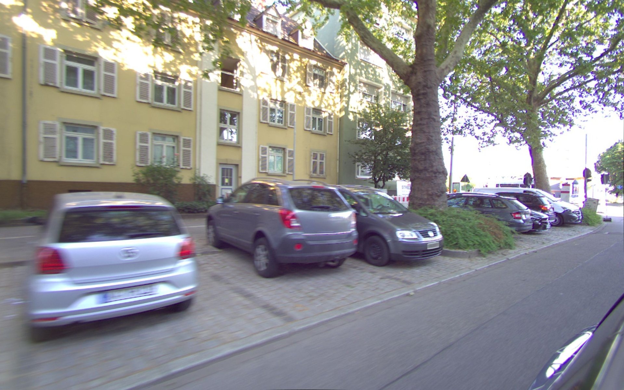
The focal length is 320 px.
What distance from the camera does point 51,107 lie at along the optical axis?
13185 mm

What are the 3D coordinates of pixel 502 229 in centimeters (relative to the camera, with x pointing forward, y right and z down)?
(913, 552, 104)

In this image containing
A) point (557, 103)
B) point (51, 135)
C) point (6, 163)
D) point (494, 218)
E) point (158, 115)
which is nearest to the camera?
point (494, 218)

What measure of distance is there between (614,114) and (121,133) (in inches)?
1280

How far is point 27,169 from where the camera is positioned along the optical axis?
12.7m

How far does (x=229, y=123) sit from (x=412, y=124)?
1130cm

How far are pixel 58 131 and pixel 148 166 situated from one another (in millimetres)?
3643

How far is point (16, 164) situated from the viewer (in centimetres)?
1254

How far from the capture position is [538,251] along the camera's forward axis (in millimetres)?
8939

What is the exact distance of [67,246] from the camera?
10.2 ft

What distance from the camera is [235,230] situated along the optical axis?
22.2ft

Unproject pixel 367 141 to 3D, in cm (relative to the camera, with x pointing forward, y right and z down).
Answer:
(2266, 419, -338)

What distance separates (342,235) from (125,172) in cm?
1301

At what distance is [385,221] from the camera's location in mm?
6701

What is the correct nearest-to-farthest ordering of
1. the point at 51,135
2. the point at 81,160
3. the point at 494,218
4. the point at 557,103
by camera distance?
the point at 494,218, the point at 51,135, the point at 81,160, the point at 557,103

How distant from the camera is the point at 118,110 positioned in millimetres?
14718

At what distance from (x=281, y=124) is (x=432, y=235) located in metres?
15.1

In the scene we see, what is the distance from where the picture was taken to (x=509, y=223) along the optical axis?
1082 cm

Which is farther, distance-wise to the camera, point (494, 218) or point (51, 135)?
point (51, 135)

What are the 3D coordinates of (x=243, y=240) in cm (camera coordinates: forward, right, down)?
(648, -129, 94)

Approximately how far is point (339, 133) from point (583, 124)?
18.0 meters

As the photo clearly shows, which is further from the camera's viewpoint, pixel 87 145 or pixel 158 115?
pixel 158 115
